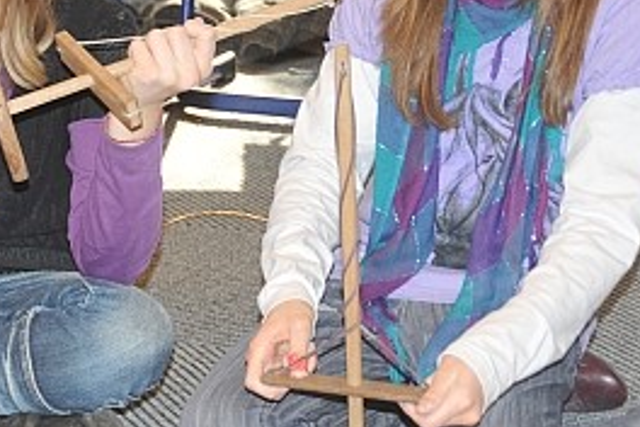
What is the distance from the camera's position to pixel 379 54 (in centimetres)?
148

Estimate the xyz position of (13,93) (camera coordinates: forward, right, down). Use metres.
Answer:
(1.47, -0.25, -0.10)

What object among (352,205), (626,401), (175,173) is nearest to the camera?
(352,205)

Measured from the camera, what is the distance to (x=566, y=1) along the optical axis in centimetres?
139

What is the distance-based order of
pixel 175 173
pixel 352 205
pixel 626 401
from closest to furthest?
1. pixel 352 205
2. pixel 626 401
3. pixel 175 173

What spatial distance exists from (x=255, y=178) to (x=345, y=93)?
103cm

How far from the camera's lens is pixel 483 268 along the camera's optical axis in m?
1.43

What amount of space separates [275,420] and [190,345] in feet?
1.20

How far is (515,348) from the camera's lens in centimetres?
128

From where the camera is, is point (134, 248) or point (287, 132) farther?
point (287, 132)

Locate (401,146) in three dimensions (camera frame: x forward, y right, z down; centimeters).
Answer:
(147, 7, -5)

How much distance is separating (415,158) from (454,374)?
0.27 meters

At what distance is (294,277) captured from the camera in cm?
138

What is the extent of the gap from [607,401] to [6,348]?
529 mm

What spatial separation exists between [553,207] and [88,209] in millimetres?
377

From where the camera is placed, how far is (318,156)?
1467 millimetres

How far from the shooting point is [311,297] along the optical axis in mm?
1371

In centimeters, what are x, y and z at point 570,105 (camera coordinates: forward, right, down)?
(141, 20, -8)

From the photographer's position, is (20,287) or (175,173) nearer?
(20,287)

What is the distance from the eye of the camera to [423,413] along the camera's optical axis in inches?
48.4

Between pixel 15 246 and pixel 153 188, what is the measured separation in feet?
0.56

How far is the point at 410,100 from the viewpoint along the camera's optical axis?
57.3 inches

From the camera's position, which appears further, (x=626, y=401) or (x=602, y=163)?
(x=626, y=401)
